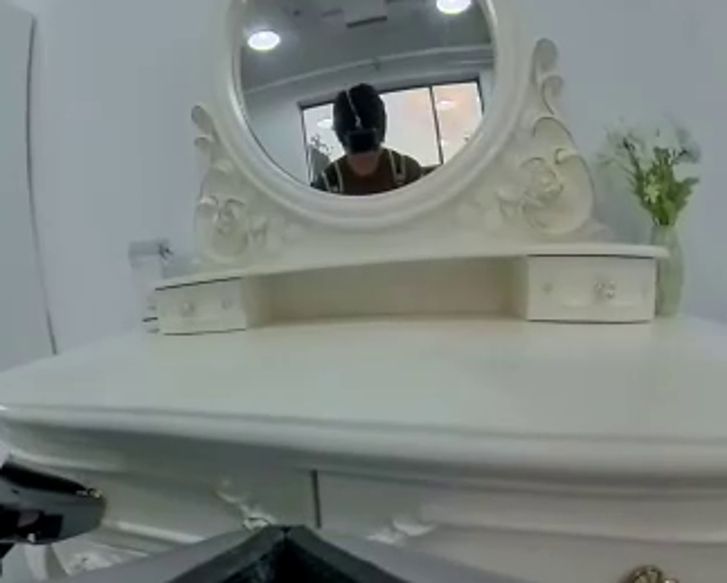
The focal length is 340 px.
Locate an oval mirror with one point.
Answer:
(361, 57)

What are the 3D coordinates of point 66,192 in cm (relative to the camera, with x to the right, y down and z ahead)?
(-77.5, -31.3, 70.9)

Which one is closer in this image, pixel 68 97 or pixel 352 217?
pixel 352 217

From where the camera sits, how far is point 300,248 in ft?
1.86

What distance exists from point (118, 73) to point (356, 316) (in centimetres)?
82.1

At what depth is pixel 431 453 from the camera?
14.9 cm

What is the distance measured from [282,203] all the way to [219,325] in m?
0.23

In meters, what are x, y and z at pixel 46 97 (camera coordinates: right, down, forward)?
(-0.888, -0.648, 0.709)

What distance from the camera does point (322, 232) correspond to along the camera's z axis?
561mm

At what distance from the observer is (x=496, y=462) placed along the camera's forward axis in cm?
14.2

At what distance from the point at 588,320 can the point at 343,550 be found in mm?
428

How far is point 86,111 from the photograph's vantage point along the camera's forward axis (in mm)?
676

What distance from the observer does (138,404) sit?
0.19m

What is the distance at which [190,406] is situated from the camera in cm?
18.8

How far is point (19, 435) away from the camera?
188 mm

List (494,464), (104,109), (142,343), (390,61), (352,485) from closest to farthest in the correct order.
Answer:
(494,464) → (352,485) → (142,343) → (390,61) → (104,109)

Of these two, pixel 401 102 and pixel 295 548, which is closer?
pixel 295 548

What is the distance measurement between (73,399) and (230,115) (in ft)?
1.79

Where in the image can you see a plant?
(658, 176)
